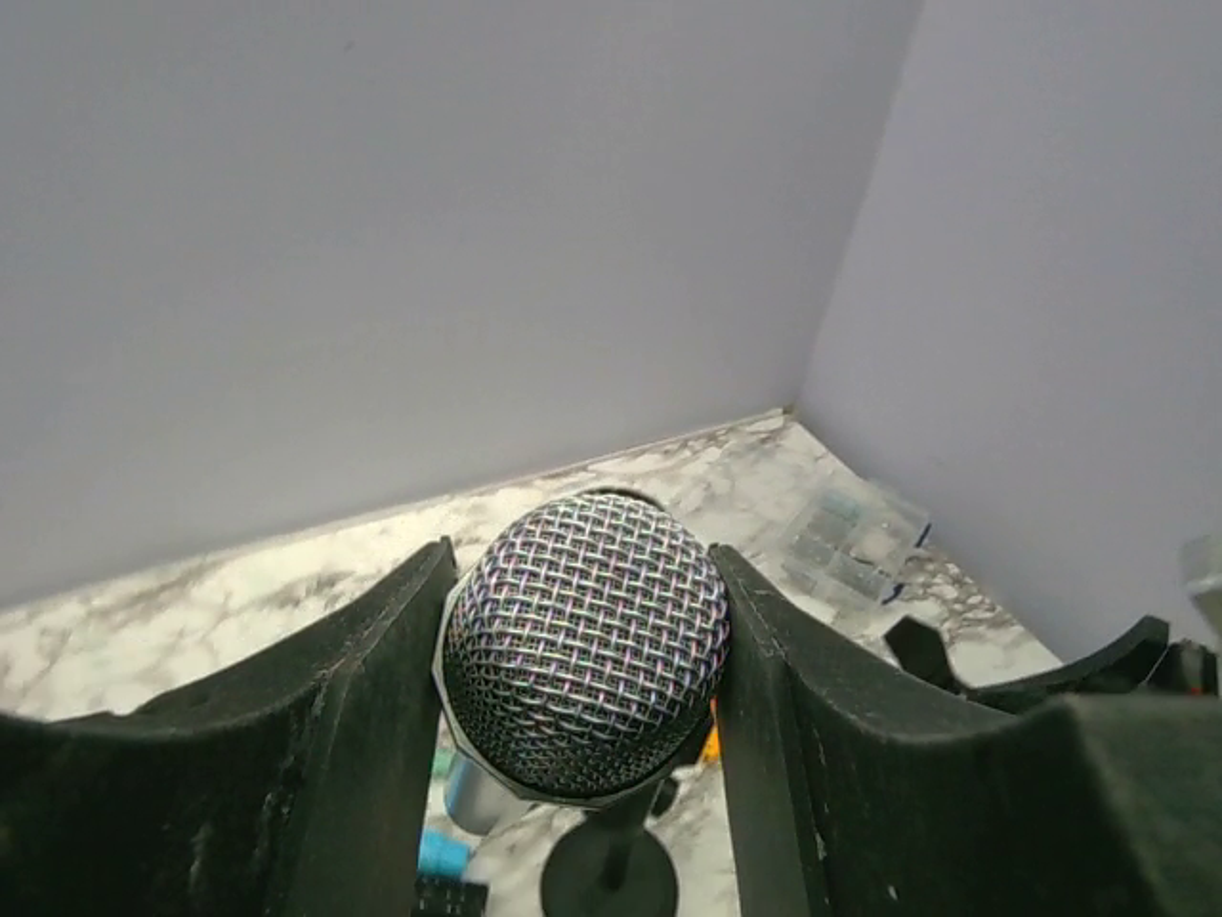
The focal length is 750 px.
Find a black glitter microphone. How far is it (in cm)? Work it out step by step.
Location: (583, 644)
Opposite edges: (566, 497), (598, 809)
Apparent span = √((598 - 566)² + (809 - 497)²) = 314 px
Actual span ≈ 5.2 cm
Depth = focal length × actual span / apparent span = 750 × 5.2 / 314 = 12.4 cm
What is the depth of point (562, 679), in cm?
11.5
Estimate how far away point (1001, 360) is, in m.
0.855
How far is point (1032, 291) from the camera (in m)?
0.806
